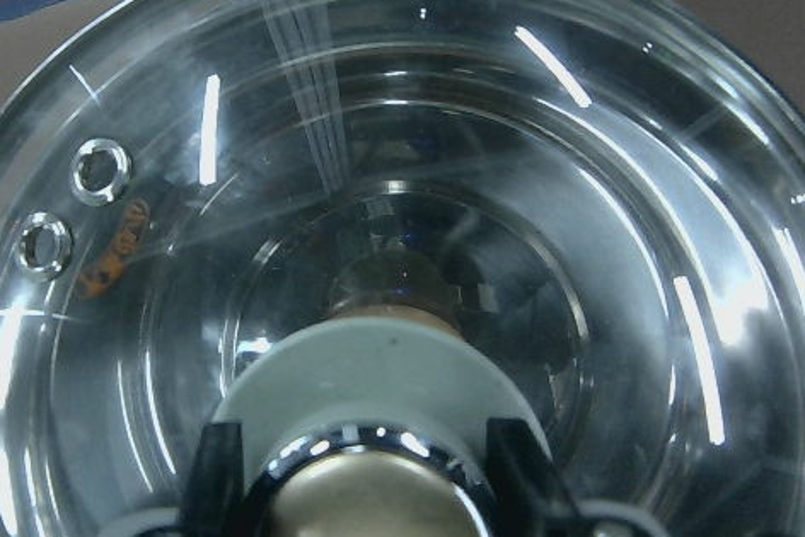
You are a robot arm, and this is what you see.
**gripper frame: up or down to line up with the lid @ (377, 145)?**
Up.

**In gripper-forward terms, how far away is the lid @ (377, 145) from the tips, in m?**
0.096 meters.

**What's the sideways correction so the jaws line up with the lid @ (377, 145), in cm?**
Right: 1.1 centimeters.

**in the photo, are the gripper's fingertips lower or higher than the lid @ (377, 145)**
Lower.

